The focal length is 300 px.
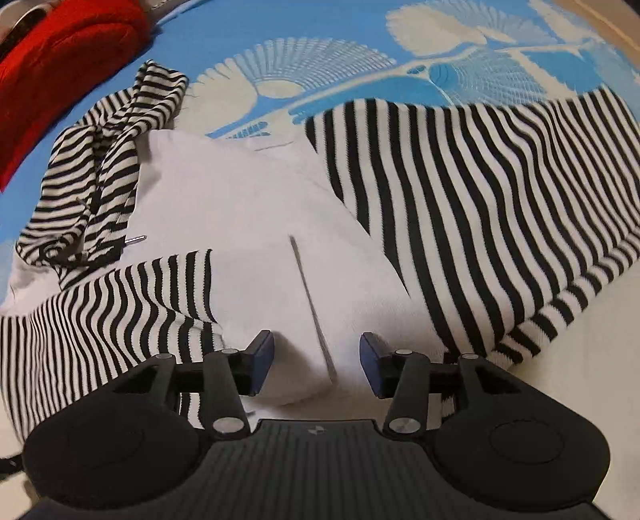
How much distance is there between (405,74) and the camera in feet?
0.79

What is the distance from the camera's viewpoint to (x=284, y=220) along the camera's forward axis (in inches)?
8.16

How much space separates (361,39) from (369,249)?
27.5 centimetres

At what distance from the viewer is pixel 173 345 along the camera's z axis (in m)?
0.18

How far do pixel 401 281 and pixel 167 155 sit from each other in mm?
242

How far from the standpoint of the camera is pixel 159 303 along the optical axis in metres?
0.20

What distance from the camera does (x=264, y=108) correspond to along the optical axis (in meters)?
0.26

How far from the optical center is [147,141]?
24.4cm

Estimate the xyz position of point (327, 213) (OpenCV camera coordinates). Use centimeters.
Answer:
(0.6, -3.9, 20.3)

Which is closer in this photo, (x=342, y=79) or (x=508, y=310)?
(x=508, y=310)

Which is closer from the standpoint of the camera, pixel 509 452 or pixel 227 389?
pixel 509 452

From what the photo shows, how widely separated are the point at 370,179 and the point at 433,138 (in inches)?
2.51

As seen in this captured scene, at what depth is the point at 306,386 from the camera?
160 mm

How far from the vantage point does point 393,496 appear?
38 mm

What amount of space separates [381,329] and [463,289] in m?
0.06

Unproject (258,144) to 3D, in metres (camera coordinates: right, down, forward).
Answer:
(-0.052, -0.109, 0.242)

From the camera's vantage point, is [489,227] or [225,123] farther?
[225,123]

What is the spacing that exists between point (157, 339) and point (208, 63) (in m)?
0.37

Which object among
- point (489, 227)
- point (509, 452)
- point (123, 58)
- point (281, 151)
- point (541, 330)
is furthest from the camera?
point (123, 58)

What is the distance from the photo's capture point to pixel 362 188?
0.20 meters

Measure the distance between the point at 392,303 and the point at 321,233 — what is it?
0.07 metres

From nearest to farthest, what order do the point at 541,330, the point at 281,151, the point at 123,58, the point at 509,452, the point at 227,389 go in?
the point at 509,452
the point at 227,389
the point at 541,330
the point at 281,151
the point at 123,58

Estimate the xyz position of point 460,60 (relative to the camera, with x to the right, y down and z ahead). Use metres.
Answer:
(0.153, -0.225, 0.236)
